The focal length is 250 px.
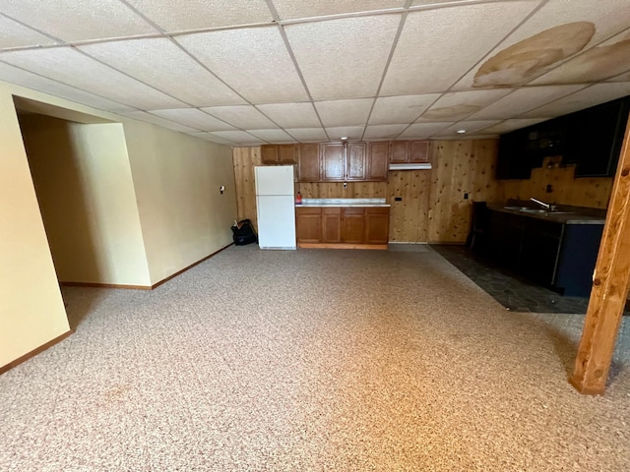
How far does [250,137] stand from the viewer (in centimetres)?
456

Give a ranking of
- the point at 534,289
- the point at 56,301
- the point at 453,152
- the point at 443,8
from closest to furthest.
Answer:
the point at 443,8 → the point at 56,301 → the point at 534,289 → the point at 453,152

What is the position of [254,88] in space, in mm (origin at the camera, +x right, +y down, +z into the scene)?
(-543, -1321, 2252)

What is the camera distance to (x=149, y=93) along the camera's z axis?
7.64 ft

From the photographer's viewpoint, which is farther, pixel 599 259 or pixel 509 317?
pixel 509 317

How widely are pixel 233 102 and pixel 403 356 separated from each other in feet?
9.55

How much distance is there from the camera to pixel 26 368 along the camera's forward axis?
199cm

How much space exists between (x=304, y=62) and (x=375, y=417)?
7.83 ft

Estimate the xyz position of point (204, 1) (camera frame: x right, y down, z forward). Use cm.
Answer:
(-52, -110, 118)

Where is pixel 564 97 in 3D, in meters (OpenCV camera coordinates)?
(2.66, -1.47, 2.67)

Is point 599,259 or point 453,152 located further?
point 453,152

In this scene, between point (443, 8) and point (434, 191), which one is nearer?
point (443, 8)

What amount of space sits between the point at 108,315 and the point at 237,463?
2.42 m

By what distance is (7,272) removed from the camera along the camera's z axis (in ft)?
6.53

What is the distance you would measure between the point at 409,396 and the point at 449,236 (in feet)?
15.3

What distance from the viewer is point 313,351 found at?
2.12 m

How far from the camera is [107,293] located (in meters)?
3.33

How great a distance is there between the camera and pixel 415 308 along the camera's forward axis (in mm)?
2791

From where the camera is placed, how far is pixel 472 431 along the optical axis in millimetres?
1423

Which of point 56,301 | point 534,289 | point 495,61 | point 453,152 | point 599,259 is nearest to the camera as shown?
point 599,259

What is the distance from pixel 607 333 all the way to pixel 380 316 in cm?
159

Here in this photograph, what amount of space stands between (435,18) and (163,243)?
3.91m

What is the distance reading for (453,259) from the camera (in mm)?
4512
